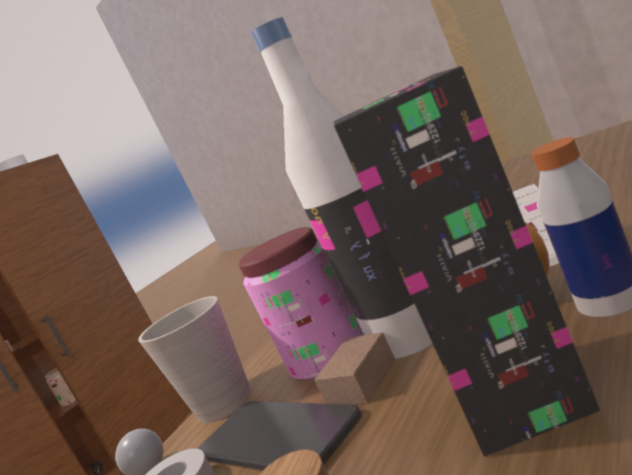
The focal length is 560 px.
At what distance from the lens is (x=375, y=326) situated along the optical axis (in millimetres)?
491

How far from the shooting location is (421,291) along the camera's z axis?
309mm

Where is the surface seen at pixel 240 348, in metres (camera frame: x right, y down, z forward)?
(-0.355, 0.519, 2.667)

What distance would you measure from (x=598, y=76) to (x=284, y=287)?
8.078 feet

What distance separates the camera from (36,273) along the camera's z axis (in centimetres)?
184.7

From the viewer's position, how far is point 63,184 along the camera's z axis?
2.037 metres

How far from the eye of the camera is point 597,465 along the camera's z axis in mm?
288

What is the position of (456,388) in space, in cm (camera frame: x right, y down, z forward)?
(8.0, 8.5, 32.1)

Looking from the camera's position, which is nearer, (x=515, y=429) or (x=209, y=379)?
(x=515, y=429)

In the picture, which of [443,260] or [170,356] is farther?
[170,356]

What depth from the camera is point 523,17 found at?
2.561m

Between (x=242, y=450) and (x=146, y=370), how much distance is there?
5.843 ft

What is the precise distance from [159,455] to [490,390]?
309mm

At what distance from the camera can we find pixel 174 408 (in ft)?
7.108

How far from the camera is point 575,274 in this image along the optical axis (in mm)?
409

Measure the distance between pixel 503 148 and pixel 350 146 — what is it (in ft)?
5.042

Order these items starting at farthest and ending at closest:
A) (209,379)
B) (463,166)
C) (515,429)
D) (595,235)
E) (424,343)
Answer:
(209,379), (424,343), (595,235), (515,429), (463,166)
